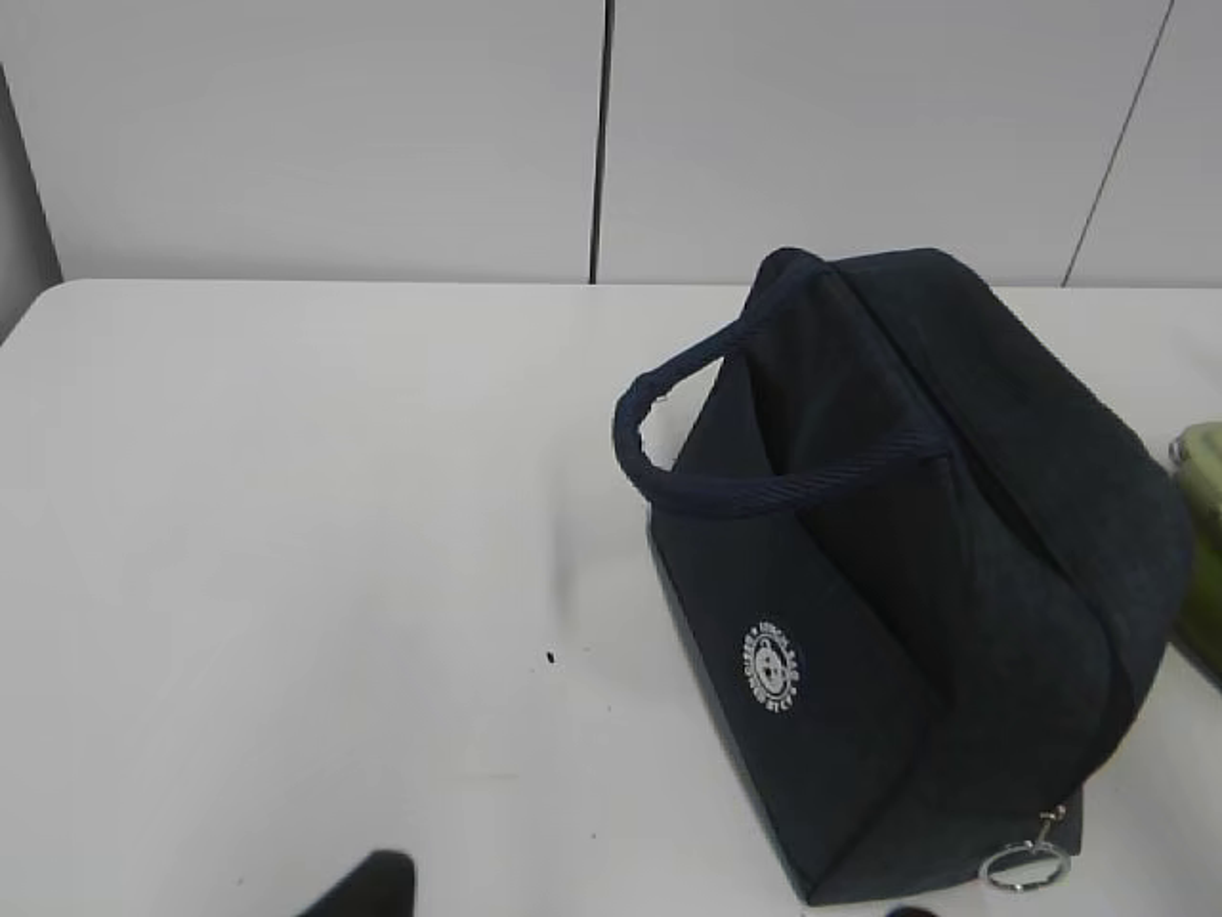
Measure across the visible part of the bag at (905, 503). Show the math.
True span ≈ 25.7 cm
Edges: (802, 250), (1059, 878)
Apparent span = sqrt((1059 - 802)^2 + (878 - 250)^2) = 679 px
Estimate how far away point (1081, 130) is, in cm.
64.0
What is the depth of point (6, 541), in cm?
45.1
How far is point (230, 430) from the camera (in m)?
0.52
